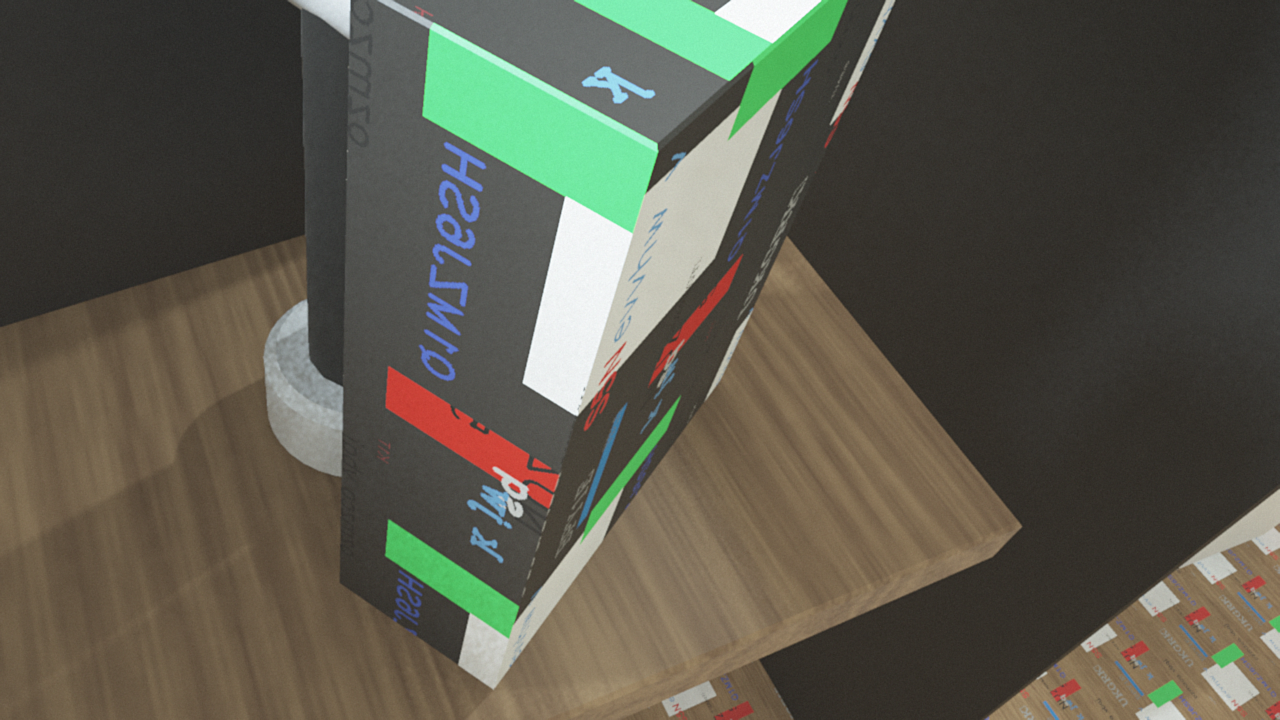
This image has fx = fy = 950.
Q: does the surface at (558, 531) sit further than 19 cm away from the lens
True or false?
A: True
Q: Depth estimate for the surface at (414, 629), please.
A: 30 cm.
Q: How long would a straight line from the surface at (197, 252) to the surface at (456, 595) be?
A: ~20 cm
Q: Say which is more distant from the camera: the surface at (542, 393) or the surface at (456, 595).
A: The surface at (456, 595) is further.
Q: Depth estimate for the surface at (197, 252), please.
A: That's 38 cm.
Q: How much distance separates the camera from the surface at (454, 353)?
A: Roughly 21 cm.
